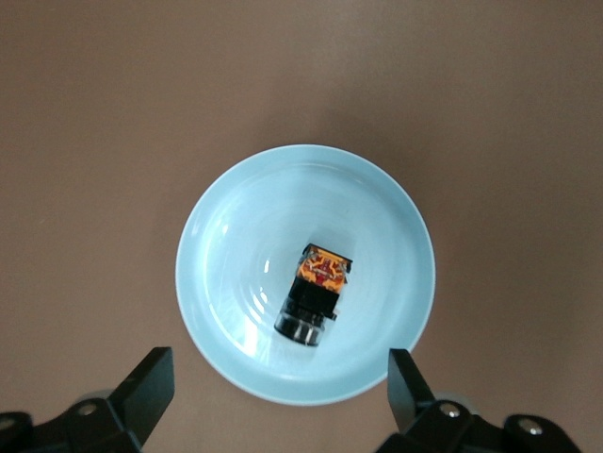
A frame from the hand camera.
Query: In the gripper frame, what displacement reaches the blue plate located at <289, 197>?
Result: Left: 0.1 centimeters; up: 7.7 centimeters; forward: 11.7 centimeters.
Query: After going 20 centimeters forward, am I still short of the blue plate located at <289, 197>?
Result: No.
